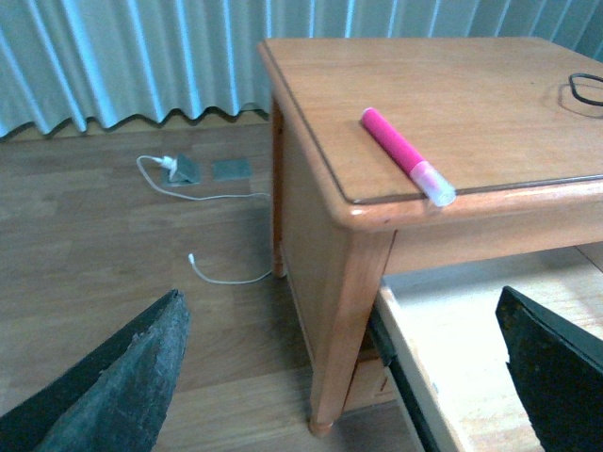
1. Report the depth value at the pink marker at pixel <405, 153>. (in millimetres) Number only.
294
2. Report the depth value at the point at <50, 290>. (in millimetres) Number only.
838
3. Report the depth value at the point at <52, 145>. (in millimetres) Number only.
1293
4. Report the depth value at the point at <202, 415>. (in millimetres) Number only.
652
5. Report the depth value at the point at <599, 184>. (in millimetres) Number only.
310
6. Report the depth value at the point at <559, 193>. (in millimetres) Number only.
300
